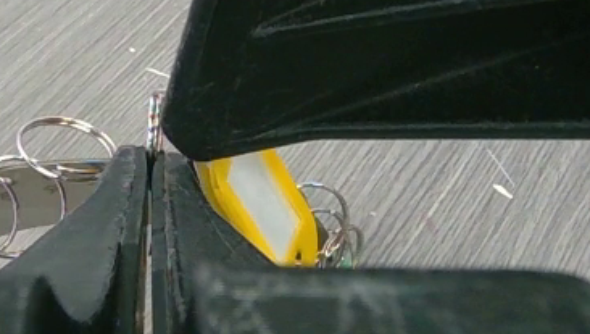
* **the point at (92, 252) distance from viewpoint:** 8.7 cm
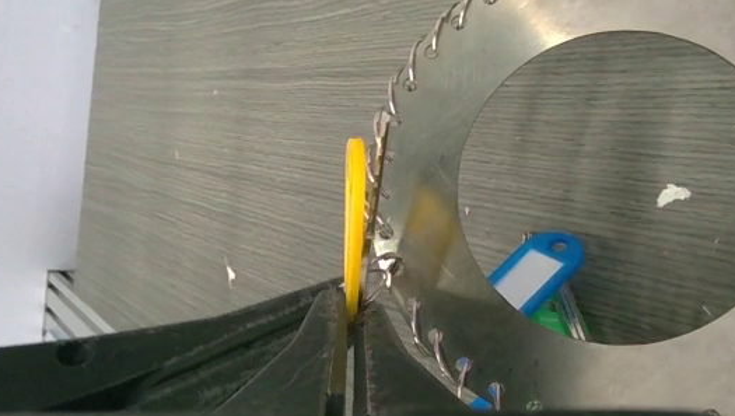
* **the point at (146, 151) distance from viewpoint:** 51.0 cm
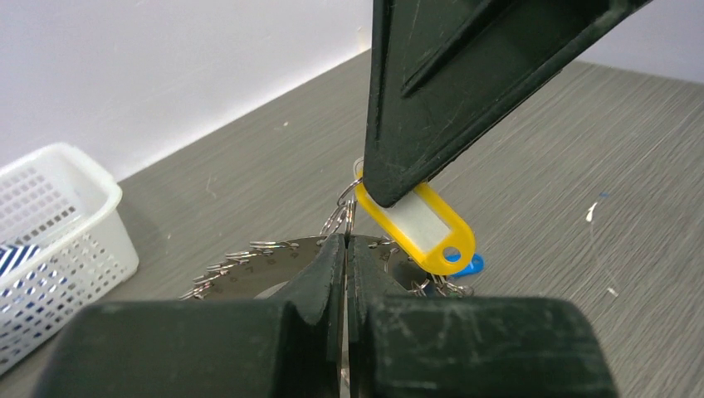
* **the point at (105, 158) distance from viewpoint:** 59.6 cm
